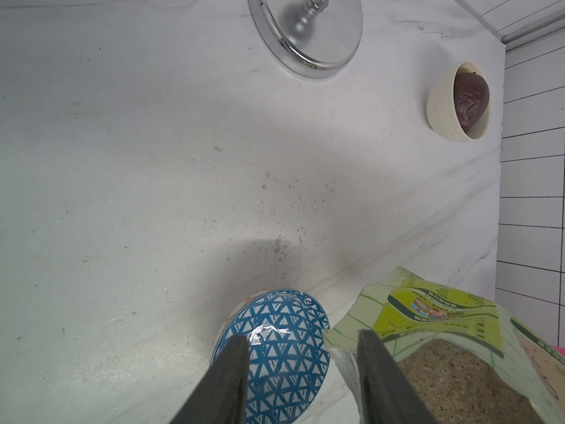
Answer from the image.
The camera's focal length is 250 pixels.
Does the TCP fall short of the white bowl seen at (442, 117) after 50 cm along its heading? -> Nope
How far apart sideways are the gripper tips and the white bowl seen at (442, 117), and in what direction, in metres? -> Best guess: 0.219 m to the right.
